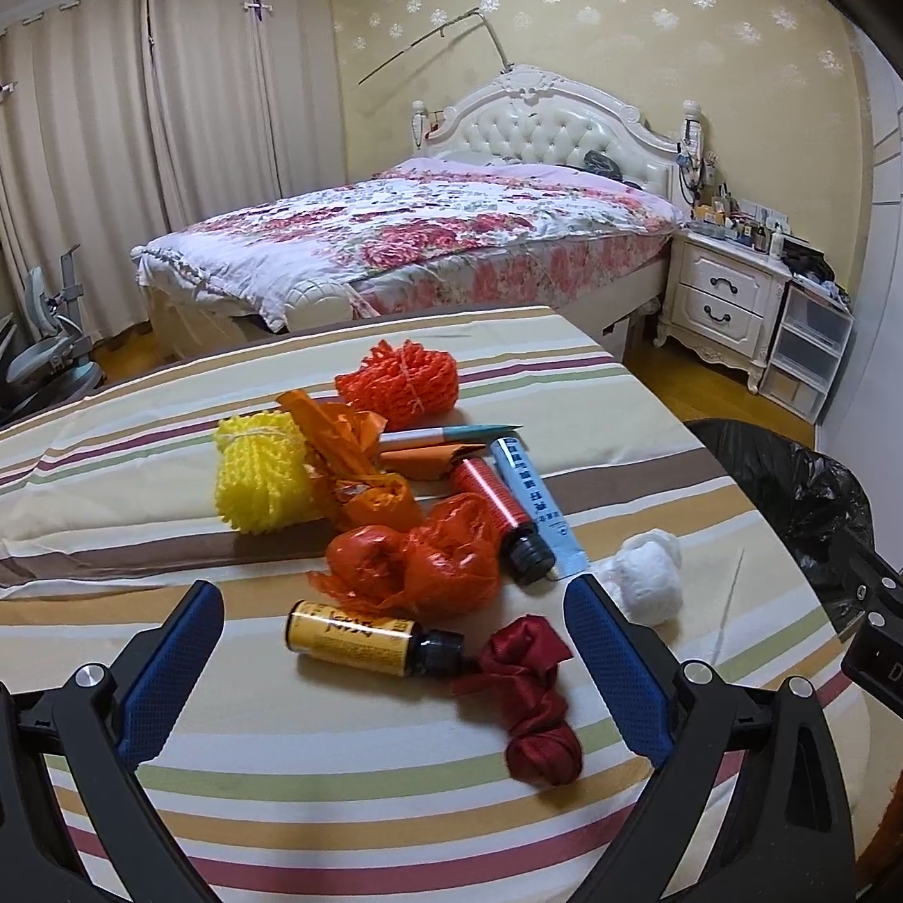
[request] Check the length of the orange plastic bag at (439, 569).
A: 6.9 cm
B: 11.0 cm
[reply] A
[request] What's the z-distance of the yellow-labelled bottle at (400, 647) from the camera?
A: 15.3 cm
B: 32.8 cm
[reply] A
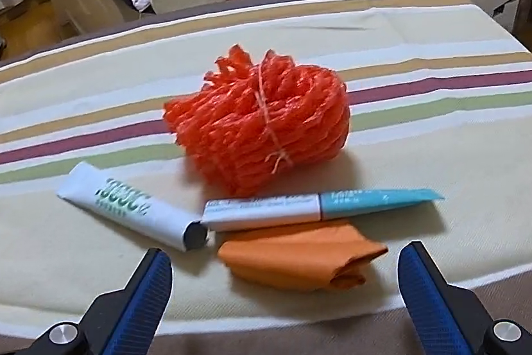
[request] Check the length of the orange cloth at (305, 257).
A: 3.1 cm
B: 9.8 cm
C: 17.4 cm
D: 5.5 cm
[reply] D
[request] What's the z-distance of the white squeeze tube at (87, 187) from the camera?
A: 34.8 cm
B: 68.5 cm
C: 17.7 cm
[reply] C
